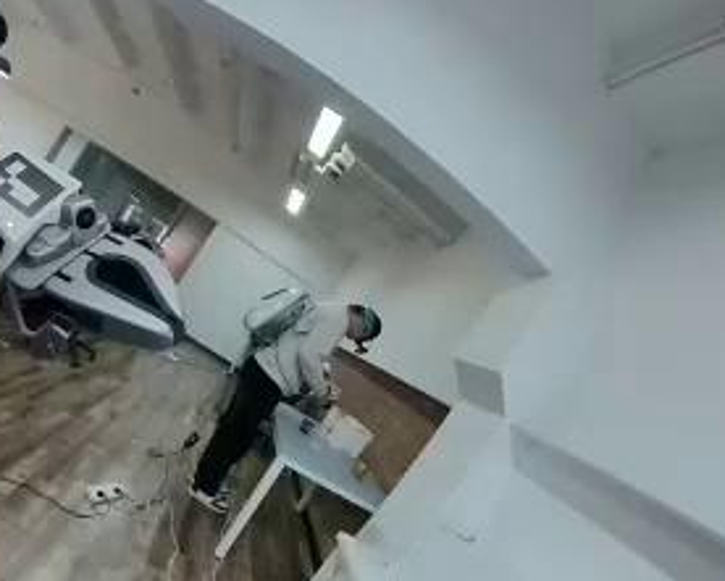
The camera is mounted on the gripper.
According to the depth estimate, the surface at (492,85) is 1.58 meters from the camera.
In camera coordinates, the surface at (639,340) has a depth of 1.24 meters.
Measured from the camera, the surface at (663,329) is 1.18 meters away.
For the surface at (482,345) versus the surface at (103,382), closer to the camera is the surface at (482,345).
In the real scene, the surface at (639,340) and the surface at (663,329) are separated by 0.09 meters, point to point.
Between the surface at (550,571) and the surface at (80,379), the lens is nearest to the surface at (550,571).
